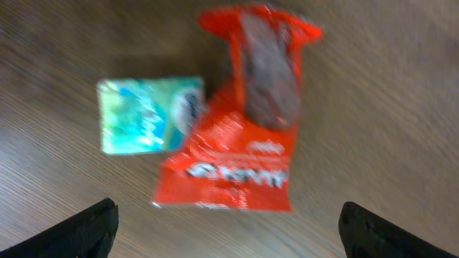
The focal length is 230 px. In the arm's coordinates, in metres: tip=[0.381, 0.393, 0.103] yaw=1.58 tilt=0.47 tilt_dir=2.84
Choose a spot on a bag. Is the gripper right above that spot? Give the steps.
Bag: pixel (226, 172)
Going straight down, the gripper lands at: (213, 180)
Error right in the picture ≈ 0.009 m
Error up in the picture ≈ 0.006 m
Picture right, in the arm's axes = (cos(yaw), sin(yaw)) = (cos(1.58), sin(1.58)) = (-0.009, 1.000)
Picture up, in the arm's axes = (-sin(yaw), cos(yaw)) = (-1.000, -0.009)
Move = error right · picture right + error up · picture up = 0.009 · (-0.009, 1.000) + 0.006 · (-1.000, -0.009) = (-0.006, 0.009) m
Goal = tip + move = (0.381, 0.393) + (-0.006, 0.009) = (0.375, 0.402) m
Distance to move = √((-0.006)² + 0.009²) = 0.011 m
Lined up (within 0.02 m)? 0.011 < 0.02, so yes
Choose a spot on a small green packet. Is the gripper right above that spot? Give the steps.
Small green packet: pixel (152, 107)
Going straight down, the gripper lands at: (213, 180)
Error right in the picture ≈ -0.044 m
Error up in the picture ≈ 0.050 m
Picture right, in the arm's axes = (cos(yaw), sin(yaw)) = (cos(1.58), sin(1.58)) = (-0.009, 1.000)
Picture up, in the arm's axes = (-sin(yaw), cos(yaw)) = (-1.000, -0.009)
Move = error right · picture right + error up · picture up = -0.044 · (-0.009, 1.000) + 0.050 · (-1.000, -0.009) = (-0.050, -0.044) m
Goal = tip + move = (0.381, 0.393) + (-0.050, -0.044) = (0.331, 0.349) m
Distance to move = √((-0.050)² + (-0.044)²) = 0.067 m
Lined up (within 0.02 m)? 0.067 ≥ 0.02, so no
